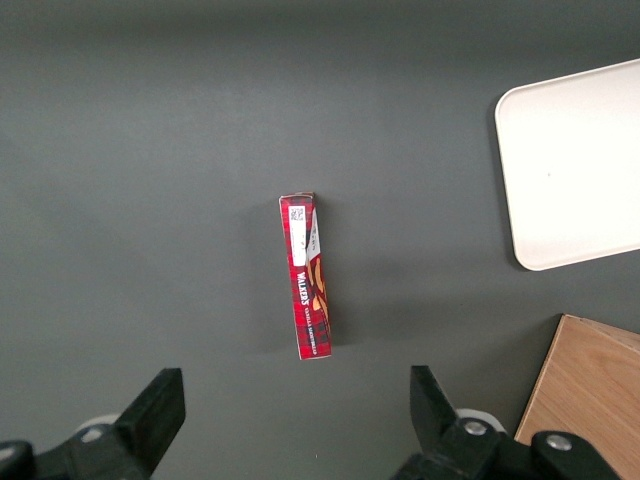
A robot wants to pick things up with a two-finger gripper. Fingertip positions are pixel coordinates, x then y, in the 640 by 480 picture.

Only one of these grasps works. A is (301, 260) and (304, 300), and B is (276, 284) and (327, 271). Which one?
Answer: B

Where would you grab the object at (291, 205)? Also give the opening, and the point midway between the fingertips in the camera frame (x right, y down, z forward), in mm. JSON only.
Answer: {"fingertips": [[284, 279], [320, 275]], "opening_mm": 47, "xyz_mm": [-26, 42, 507]}

